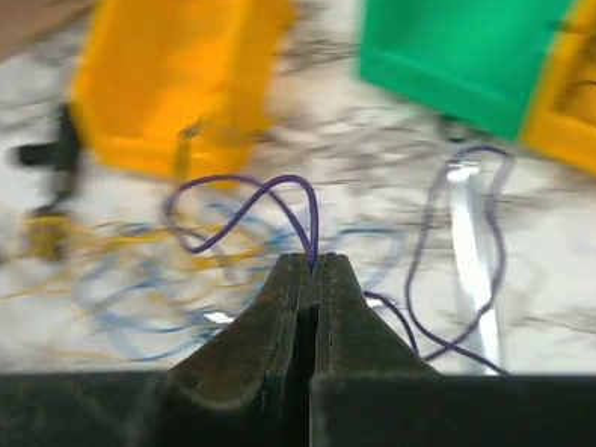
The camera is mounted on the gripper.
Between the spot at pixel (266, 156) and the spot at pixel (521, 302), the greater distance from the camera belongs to the spot at pixel (266, 156).
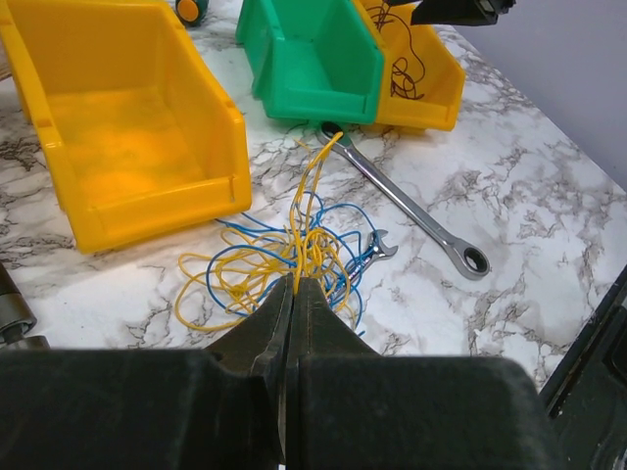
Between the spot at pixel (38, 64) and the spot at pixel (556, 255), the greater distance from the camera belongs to the spot at pixel (556, 255).
